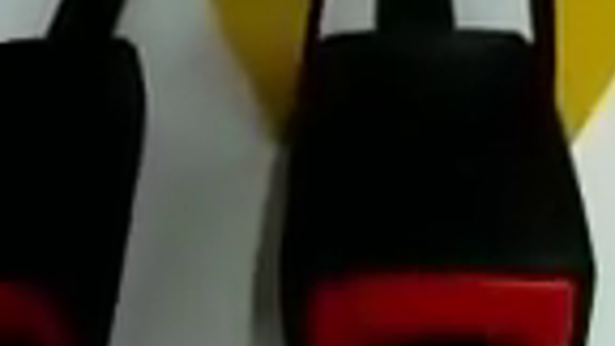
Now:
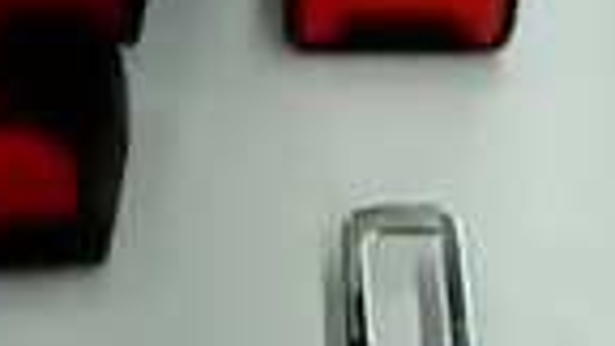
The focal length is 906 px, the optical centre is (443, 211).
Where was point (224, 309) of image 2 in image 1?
out of view
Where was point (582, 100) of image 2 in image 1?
out of view
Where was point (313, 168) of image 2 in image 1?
out of view
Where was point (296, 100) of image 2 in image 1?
out of view
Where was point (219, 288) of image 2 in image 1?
out of view
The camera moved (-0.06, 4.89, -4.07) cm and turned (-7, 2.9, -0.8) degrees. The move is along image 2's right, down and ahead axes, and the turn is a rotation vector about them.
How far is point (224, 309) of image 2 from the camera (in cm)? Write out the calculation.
Same point in image 1: out of view, so can't triangulate
Depth ~ 16.7 cm
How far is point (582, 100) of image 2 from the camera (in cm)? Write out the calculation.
Same point in image 1: out of view, so can't triangulate
Depth ~ 20.2 cm
